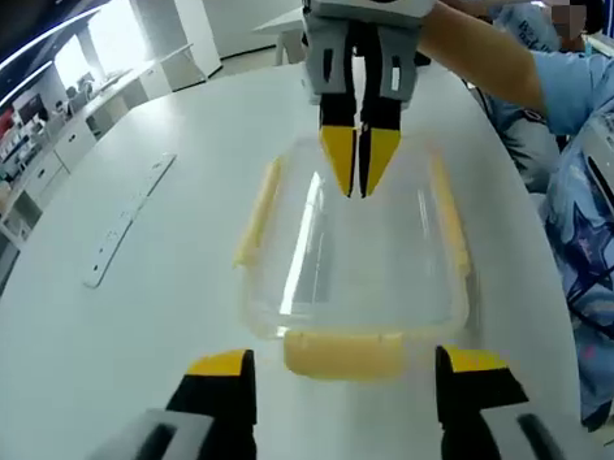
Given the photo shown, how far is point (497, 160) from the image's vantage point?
0.961 feet

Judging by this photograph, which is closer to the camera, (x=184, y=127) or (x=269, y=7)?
(x=184, y=127)

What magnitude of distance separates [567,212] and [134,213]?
62.5cm

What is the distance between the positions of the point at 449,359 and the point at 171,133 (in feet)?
2.195

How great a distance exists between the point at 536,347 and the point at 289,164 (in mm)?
359

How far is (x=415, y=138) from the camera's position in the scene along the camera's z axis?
0.352 m

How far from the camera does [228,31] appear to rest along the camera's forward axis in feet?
12.068

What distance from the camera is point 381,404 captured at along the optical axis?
16.8 centimetres

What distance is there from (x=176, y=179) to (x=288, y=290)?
299mm

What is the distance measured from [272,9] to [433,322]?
4809 millimetres

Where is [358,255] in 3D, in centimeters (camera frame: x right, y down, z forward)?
(4.8, 2.4, 25.5)

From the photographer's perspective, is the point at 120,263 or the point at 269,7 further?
the point at 269,7

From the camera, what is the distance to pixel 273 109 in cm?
50.0

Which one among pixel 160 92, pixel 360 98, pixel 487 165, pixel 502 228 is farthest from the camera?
pixel 160 92

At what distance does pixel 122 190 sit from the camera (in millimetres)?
458

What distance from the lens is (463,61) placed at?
0.241 metres

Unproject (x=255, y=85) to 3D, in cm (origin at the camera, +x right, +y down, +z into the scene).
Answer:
(-14.3, -37.2, 63.6)

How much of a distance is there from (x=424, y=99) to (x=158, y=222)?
1.597 ft

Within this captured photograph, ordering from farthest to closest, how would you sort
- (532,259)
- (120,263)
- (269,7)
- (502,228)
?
(269,7)
(120,263)
(502,228)
(532,259)

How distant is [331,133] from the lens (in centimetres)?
16.4

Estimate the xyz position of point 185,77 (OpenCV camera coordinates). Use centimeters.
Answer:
(-194.5, -230.0, 346.2)

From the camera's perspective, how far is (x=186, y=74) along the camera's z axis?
3.428 meters

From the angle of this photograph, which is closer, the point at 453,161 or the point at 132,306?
the point at 132,306
